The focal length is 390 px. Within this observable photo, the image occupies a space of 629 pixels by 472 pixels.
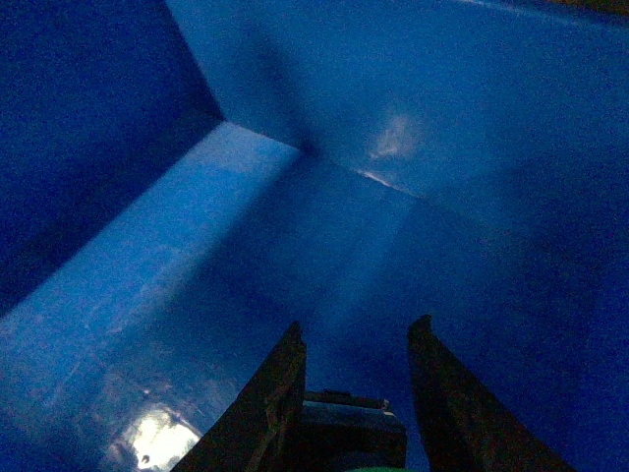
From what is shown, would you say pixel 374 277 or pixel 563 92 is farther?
pixel 374 277

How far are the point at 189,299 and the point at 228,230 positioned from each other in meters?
0.07

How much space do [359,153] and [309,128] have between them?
5.3 centimetres

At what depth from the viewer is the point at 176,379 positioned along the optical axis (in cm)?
27.4

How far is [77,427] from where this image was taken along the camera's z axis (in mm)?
261

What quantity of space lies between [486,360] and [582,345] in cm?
6.6

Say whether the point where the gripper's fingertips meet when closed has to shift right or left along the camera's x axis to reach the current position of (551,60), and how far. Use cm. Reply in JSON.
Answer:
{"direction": "right", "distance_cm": 11.7}

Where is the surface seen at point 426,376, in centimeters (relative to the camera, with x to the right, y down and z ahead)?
(2.3, 2.8, 8.4)

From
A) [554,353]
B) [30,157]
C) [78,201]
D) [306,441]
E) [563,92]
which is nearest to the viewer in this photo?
[306,441]

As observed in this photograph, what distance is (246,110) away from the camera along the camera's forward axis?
0.39m

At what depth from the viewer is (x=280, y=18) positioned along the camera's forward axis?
0.29m

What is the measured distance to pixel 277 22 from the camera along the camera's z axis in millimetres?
294

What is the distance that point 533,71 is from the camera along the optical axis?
221mm

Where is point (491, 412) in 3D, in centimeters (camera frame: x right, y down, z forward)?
(3.1, 3.0, 7.0)

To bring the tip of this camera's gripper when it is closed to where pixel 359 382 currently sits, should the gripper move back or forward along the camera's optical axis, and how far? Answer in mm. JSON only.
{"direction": "forward", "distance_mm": 162}

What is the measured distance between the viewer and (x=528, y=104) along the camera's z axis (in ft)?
0.77

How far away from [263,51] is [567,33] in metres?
0.22

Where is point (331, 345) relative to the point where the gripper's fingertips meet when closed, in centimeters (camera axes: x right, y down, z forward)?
(0.0, 4.9, 17.7)

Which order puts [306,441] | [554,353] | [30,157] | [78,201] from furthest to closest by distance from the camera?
1. [78,201]
2. [30,157]
3. [554,353]
4. [306,441]

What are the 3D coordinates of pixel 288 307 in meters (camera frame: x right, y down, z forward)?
(-0.023, 0.047, 0.297)

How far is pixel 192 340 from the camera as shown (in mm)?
288

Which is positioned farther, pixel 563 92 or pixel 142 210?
pixel 142 210

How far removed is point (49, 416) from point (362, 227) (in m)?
0.26

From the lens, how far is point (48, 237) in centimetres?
35.0

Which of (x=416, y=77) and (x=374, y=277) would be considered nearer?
(x=416, y=77)

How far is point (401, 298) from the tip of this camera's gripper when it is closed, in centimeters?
20.1

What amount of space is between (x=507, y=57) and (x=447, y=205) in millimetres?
131
